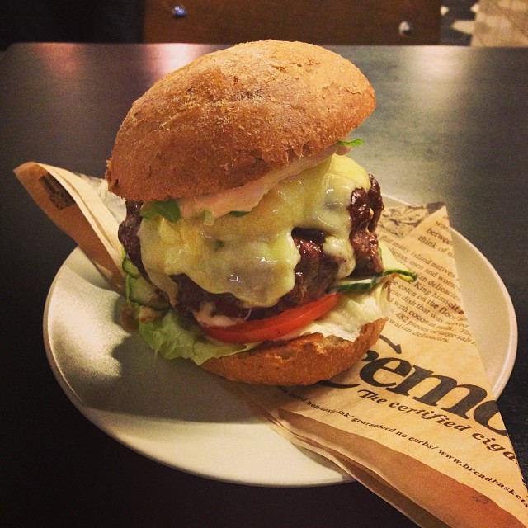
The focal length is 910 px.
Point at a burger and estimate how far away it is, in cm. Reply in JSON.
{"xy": [254, 216], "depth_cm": 34.8}
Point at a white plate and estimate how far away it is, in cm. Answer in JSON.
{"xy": [195, 395], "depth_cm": 36.4}
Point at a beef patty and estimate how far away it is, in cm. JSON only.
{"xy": [304, 271], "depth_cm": 35.6}
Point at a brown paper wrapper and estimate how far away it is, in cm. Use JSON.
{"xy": [379, 398], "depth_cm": 35.3}
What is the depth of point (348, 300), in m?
0.37
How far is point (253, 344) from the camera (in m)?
0.36
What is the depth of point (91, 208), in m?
0.44
